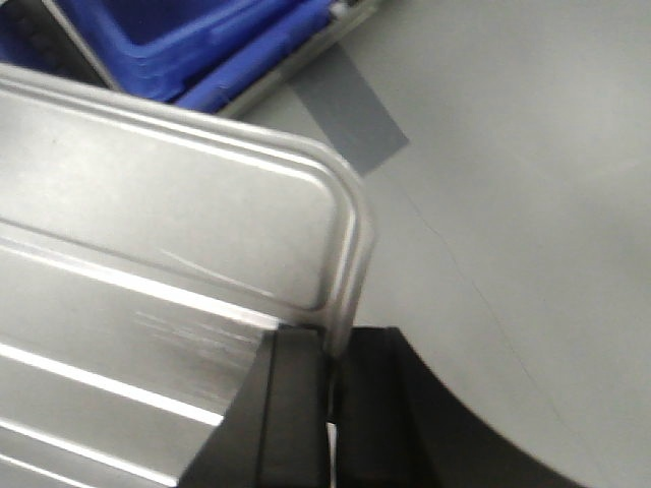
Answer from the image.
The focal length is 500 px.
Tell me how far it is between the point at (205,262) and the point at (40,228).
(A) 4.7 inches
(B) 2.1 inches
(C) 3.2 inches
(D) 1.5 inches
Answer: (B) 2.1 inches
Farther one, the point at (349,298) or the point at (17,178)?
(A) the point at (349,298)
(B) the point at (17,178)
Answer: (B) the point at (17,178)
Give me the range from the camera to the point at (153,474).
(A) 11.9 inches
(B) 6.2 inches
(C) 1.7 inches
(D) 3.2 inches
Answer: (B) 6.2 inches
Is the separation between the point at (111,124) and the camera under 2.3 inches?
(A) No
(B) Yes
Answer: (A) No
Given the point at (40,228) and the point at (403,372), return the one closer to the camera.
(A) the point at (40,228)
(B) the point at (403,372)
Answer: (B) the point at (403,372)
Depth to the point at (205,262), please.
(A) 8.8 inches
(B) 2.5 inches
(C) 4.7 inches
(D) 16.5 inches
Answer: (C) 4.7 inches
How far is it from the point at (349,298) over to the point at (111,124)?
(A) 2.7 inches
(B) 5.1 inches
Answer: (A) 2.7 inches
